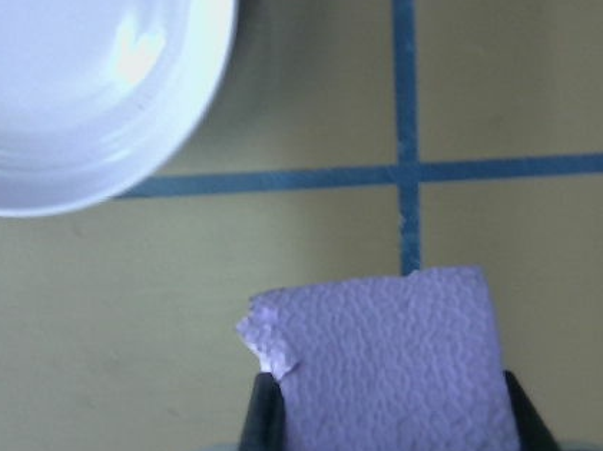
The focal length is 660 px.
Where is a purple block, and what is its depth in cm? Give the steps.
Location: (387, 364)
Opposite edges: (283, 392), (498, 354)
Size in the image = √((498 - 283)² + (392 - 354)²) = 218 px
Physical size ≈ 4.6 cm
Distance from the camera = focal length · physical size / size in the image = 660 · 4.6 / 218 = 13.9 cm
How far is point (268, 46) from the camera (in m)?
0.291
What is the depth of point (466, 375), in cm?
13.7
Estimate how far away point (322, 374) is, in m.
0.139
